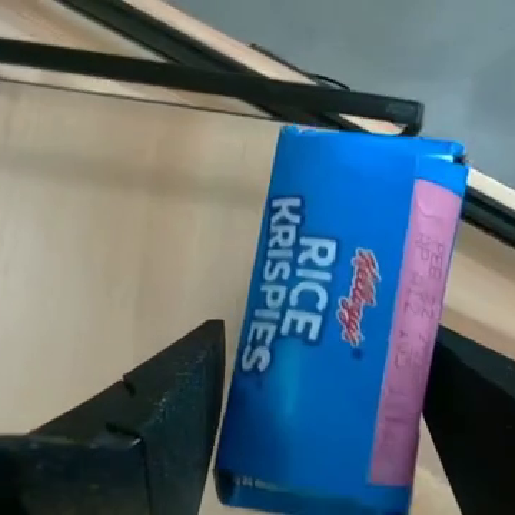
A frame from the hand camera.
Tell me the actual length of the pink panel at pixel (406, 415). I'd guess 5.2 cm.
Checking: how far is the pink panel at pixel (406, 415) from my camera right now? It's about 8.0 cm away.
